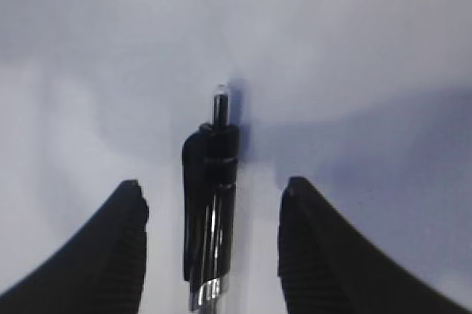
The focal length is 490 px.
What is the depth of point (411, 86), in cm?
12.7
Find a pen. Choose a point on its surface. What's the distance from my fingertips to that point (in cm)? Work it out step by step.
Where the fingertips would meet: pixel (209, 192), depth ≈ 12.1 cm
Pen: pixel (210, 151), depth ≈ 13.2 cm
Forward = object depth − fingertip depth = 13.2 − 12.1 = 1.1 cm
Right of the fingertips ≈ 0.0 cm
Down from the fingertips ≈ -0.9 cm
Straight-line distance = √(forward² + right² + down²) = √(1.1² + 0.0² + (-0.9)²) = 1.4 cm
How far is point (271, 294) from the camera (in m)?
0.146
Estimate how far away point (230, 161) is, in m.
0.133
